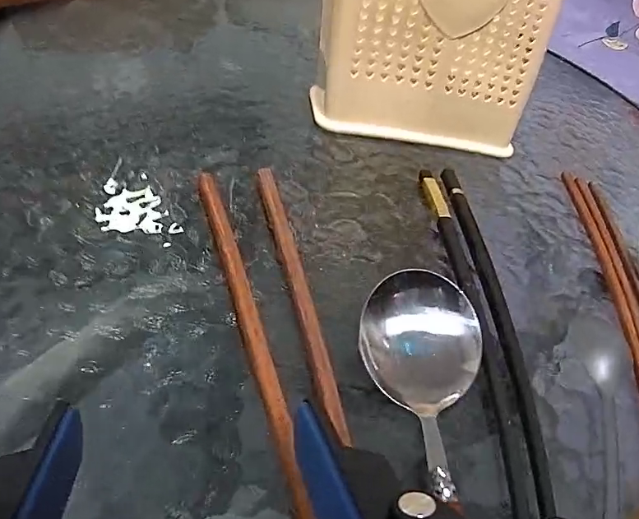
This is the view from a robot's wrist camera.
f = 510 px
Does the surface at x=414, y=186 appear closer to the camera than the surface at x=506, y=465 in this picture? Yes or no?
Answer: no
Does the surface at x=1, y=398 appear closer to the camera than the surface at x=335, y=122 in this picture? Yes or no?
Answer: yes
Does the surface at x=361, y=464 appear closer to the camera than the surface at x=280, y=103 in this picture? Yes or no?
Answer: yes
